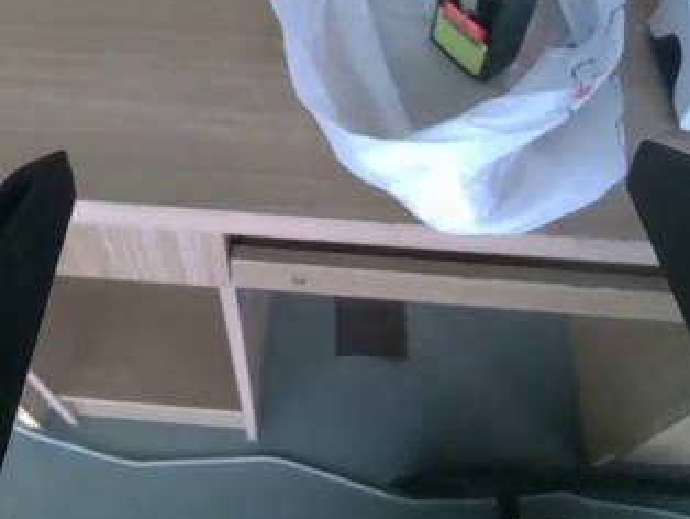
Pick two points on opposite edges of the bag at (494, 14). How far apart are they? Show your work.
True size ≈ 22.8 cm
Opposite edges: (275, 14), (625, 14)
Size in the image = 625 - 275 = 350 px
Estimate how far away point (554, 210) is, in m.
0.445
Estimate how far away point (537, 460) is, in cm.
108.0
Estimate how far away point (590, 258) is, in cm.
48.3
